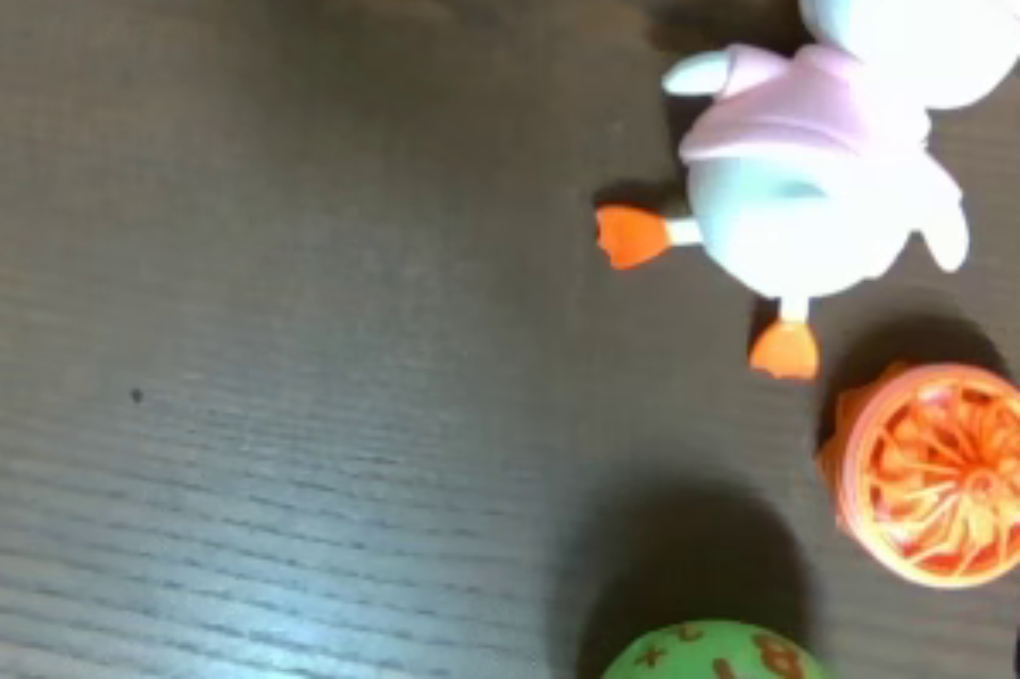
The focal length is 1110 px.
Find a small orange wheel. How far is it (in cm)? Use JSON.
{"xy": [939, 458], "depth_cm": 25.7}
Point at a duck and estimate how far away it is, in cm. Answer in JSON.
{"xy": [820, 185], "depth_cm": 23.4}
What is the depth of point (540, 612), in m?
0.275
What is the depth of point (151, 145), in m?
0.275
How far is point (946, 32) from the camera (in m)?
0.241
